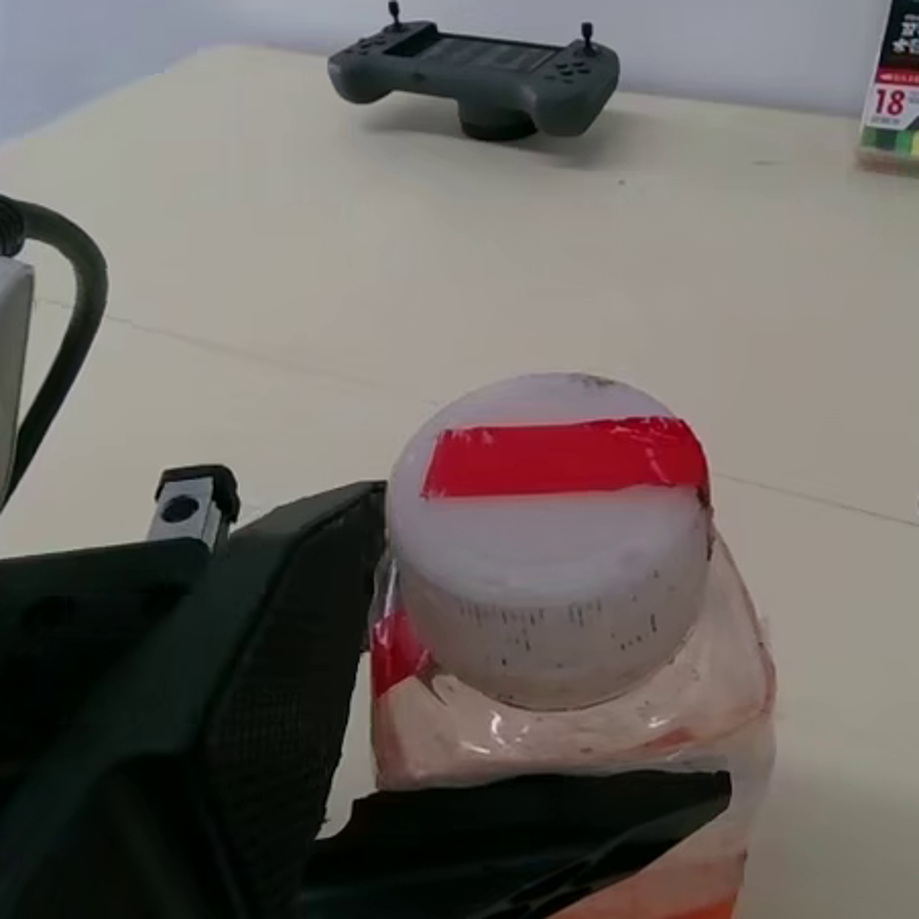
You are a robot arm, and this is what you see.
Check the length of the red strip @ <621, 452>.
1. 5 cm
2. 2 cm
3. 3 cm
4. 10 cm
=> 3
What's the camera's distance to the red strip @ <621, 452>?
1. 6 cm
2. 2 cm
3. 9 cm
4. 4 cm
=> 3
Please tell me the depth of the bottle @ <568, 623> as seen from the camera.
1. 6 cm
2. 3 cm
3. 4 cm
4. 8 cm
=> 4
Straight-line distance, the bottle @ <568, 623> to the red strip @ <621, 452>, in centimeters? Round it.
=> 2 cm.
